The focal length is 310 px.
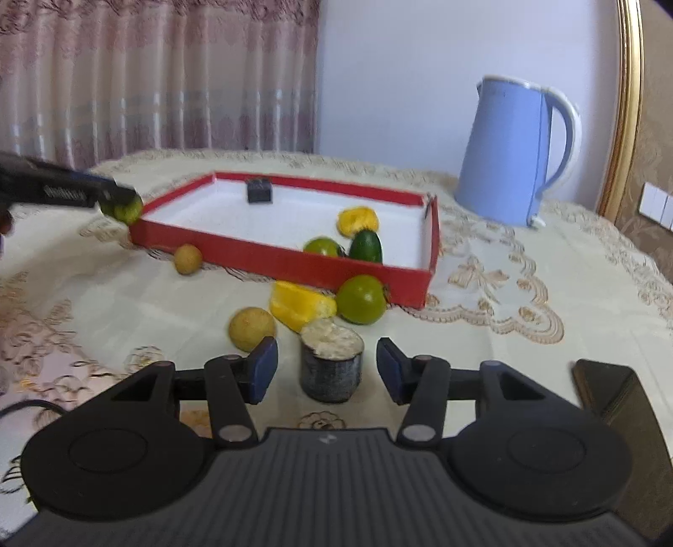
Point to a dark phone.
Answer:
[618,394]

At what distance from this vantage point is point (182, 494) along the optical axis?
0.04 metres

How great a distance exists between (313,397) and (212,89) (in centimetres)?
116.4

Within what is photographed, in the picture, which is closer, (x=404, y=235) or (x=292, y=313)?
(x=292, y=313)

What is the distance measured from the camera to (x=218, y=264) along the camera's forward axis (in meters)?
0.28

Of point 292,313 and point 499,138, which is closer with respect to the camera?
point 292,313

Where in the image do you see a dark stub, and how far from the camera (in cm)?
[331,365], 15.0 cm

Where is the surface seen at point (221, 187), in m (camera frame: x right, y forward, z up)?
(-0.160, 0.446, 0.118)

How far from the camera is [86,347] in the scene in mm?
170

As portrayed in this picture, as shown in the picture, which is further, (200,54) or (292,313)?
(200,54)

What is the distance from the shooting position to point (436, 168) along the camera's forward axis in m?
1.14

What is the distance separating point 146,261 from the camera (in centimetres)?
27.9

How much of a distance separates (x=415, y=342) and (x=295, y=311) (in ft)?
0.28

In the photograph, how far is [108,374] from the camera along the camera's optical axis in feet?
0.49

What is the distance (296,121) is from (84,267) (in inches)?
51.79

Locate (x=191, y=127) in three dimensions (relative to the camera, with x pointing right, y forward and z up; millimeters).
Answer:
(-517, 1036, 529)

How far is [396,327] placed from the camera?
22.2 cm

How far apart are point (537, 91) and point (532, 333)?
368 mm

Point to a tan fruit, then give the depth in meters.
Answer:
(251, 329), 0.182 meters

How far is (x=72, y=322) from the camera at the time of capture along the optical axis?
18.9 centimetres
